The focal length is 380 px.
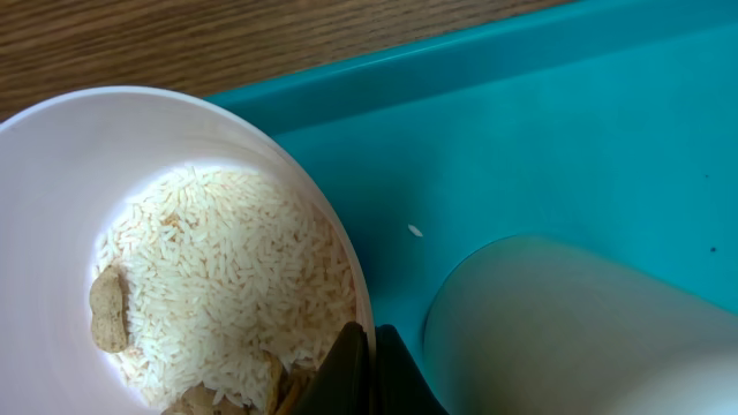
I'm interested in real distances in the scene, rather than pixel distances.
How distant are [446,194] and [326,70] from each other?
5.7 cm

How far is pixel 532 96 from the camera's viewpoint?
0.419 ft

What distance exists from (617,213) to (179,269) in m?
0.145

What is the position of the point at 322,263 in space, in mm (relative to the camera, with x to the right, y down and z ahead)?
(-14, 16, 111)

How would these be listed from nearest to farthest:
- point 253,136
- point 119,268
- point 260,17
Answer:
1. point 253,136
2. point 119,268
3. point 260,17

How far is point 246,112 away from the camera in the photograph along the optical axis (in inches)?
4.93

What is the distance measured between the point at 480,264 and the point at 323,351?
56 mm

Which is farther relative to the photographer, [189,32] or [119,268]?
[189,32]

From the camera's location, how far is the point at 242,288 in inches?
4.49

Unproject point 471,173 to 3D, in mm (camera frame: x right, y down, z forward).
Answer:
(35, -12, 130)

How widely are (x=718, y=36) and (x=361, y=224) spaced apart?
0.439 feet

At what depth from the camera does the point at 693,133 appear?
124 mm

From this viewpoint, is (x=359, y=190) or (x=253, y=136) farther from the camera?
(x=359, y=190)

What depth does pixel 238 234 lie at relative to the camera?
11.4 centimetres

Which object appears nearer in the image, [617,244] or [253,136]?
[253,136]

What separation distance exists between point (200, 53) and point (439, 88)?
0.090 meters

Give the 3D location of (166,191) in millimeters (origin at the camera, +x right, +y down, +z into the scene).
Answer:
(-63, -5, 115)

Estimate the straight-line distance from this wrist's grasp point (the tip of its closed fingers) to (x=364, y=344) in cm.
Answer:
1.2

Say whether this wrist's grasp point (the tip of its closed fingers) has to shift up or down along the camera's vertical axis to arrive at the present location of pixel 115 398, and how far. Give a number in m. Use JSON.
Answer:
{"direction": "down", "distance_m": 0.024}

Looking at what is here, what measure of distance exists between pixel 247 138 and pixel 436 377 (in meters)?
0.090

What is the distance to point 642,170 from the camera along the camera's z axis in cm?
12.6

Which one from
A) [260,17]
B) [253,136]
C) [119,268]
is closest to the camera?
[253,136]

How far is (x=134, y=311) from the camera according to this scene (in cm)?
11.6

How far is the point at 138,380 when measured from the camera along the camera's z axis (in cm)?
11.5

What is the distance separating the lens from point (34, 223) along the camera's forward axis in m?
0.099

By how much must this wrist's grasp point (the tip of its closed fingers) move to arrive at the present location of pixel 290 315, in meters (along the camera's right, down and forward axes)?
(-0.023, -0.002, 0.018)

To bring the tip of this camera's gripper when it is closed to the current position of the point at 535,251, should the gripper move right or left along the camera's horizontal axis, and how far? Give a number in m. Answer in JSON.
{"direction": "right", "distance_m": 0.052}
